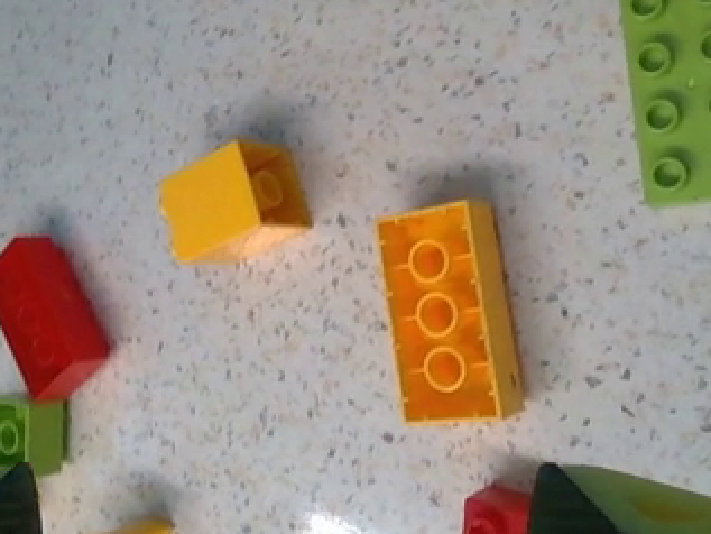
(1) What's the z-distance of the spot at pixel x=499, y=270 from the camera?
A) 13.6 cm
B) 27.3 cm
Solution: B) 27.3 cm
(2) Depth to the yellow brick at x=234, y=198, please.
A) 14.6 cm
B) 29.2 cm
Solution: B) 29.2 cm
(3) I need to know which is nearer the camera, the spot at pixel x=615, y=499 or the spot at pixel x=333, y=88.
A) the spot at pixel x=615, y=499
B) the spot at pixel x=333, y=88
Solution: A) the spot at pixel x=615, y=499
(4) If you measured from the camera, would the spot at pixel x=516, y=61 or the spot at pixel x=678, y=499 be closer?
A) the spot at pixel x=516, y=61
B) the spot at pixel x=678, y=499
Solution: B) the spot at pixel x=678, y=499
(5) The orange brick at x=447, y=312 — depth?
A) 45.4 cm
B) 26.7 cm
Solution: B) 26.7 cm
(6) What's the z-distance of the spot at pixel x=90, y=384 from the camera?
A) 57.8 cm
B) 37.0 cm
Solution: B) 37.0 cm
